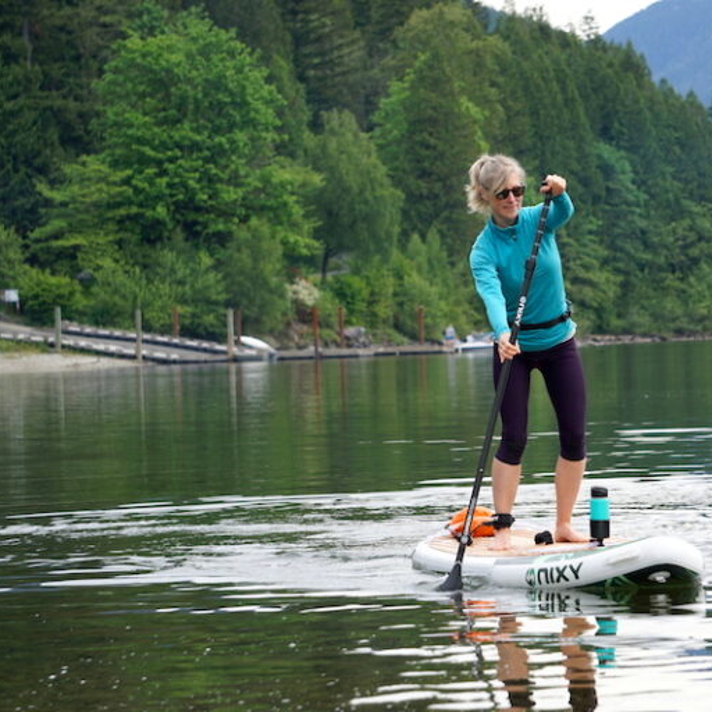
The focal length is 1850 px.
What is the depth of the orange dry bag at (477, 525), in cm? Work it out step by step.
Opposite edges: (446, 526), (492, 525)
Physical size ≈ 36.6 cm
Size in pixels = sqrt((492 - 446)^2 + (526 - 525)^2) = 46 px
Depth = focal length * physical size / size in pixels = 1850 * 36.6 / 46 = 1472.0 cm
